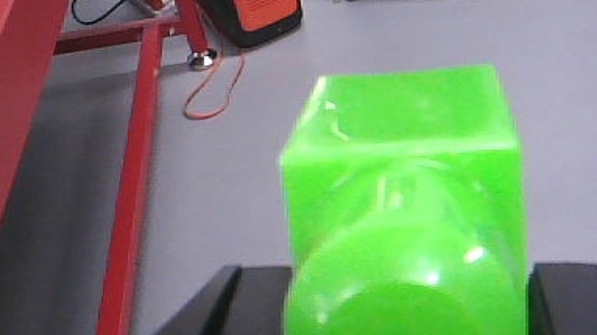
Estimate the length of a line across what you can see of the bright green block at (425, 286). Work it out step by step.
Real span ≈ 2.9 cm
Edges: (291, 290), (524, 284)
Apparent span = √((524 - 291)² + (290 - 284)²) = 233 px
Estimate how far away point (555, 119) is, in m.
1.760
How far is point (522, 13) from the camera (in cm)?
208.9
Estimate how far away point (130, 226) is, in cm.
144.4
